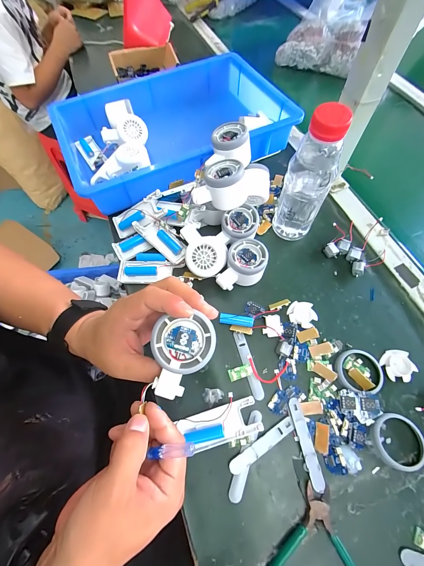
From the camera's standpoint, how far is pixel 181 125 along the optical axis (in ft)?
1.995

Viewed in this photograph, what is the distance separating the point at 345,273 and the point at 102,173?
1.533ft

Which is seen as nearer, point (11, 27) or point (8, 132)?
point (11, 27)

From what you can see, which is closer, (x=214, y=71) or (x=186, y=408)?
(x=186, y=408)

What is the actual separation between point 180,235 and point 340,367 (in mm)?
294

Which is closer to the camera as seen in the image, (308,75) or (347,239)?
(347,239)

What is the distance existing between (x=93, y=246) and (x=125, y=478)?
1315 mm

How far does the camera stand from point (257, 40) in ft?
2.767

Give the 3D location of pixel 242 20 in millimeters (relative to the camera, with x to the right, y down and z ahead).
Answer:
(104, -892, 835)

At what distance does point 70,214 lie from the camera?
1.411 meters

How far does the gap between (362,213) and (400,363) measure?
0.858ft

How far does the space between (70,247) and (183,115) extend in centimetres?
102.8

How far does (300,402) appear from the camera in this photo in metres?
0.317

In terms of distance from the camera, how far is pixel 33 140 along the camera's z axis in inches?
45.91

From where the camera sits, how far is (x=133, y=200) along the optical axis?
43.9cm

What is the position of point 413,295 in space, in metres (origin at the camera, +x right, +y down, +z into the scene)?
(0.307, 0.020, 0.374)

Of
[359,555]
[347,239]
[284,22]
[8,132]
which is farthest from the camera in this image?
[8,132]

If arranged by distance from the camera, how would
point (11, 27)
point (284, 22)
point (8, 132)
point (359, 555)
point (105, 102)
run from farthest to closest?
point (8, 132), point (284, 22), point (11, 27), point (105, 102), point (359, 555)

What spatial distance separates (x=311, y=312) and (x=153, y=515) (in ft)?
0.955

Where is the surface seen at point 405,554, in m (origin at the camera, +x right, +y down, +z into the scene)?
(0.201, 0.283, 0.256)

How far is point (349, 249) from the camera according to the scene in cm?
40.5

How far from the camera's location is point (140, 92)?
0.545 meters

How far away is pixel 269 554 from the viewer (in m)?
0.256
